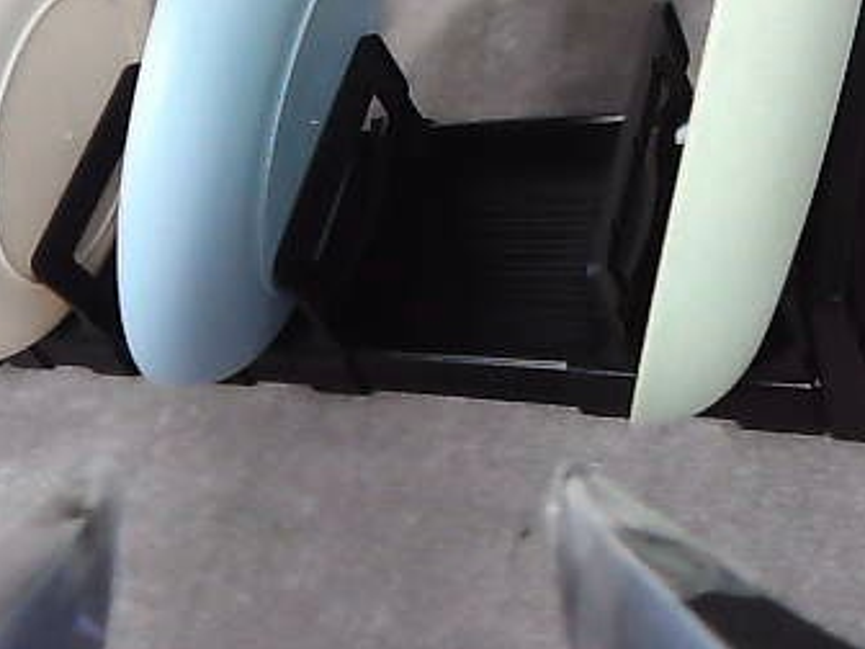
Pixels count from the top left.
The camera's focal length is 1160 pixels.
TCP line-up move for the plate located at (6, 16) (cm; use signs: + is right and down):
-12.0, -0.8
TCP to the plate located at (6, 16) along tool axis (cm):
31.2
